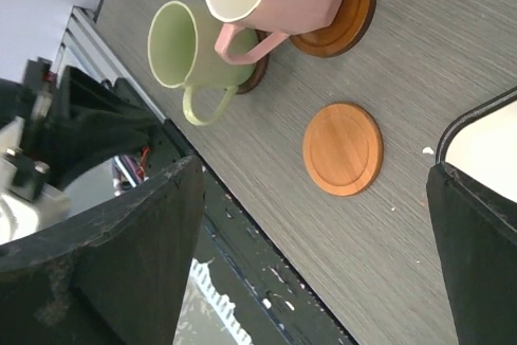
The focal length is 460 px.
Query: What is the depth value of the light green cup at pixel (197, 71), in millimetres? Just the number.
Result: 448
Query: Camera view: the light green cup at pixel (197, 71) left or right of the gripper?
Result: left
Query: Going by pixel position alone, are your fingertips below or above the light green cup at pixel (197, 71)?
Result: below
